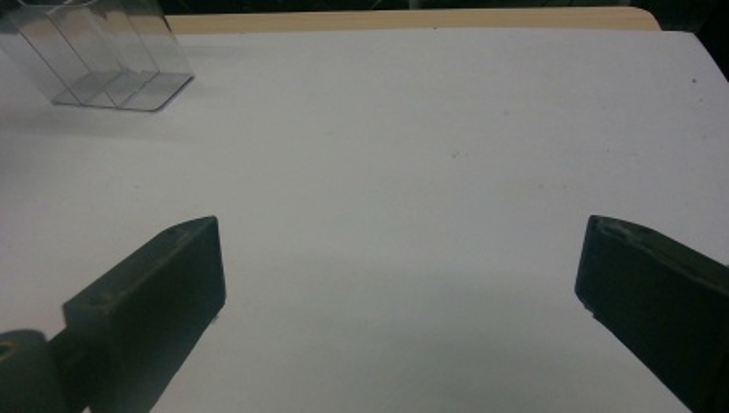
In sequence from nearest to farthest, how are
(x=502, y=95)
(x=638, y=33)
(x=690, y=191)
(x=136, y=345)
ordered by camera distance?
(x=136, y=345)
(x=690, y=191)
(x=502, y=95)
(x=638, y=33)

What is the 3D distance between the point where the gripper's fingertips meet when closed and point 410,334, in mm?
73

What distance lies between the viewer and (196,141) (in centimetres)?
27.5

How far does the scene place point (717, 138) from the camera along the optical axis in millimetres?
214

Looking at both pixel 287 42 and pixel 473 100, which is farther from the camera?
pixel 287 42

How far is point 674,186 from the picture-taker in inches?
7.74

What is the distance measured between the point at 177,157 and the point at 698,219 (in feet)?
1.024

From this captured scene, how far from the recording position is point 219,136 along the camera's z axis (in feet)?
0.903

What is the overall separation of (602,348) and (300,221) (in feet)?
0.510

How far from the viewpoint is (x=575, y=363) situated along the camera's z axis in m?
0.148

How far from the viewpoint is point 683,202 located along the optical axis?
19.0 centimetres

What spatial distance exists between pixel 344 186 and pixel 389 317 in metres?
0.087

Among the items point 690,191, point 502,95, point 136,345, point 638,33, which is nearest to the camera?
point 136,345

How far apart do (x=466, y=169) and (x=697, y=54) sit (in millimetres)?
202

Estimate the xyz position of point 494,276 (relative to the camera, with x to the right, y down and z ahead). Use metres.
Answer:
(0.062, 0.033, 0.177)

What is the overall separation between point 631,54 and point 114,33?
15.39 inches

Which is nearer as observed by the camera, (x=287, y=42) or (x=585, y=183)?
(x=585, y=183)

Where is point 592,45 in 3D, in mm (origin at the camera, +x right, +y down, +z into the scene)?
(178, -125, 288)

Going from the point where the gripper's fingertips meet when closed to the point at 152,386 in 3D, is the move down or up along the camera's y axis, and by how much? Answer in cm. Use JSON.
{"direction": "down", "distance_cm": 2.5}

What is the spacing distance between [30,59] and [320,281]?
0.315m

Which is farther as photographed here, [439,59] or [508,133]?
[439,59]

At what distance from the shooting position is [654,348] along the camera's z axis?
0.072 meters

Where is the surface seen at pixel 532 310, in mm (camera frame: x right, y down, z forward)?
(74, 46, 164)

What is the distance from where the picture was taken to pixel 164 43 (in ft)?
1.023

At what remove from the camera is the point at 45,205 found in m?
0.251

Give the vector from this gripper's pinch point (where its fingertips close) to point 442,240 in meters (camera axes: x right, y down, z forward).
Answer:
(0.032, 0.011, 0.081)

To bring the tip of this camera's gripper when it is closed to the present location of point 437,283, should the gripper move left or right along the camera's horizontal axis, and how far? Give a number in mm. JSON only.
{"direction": "right", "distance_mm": 26}
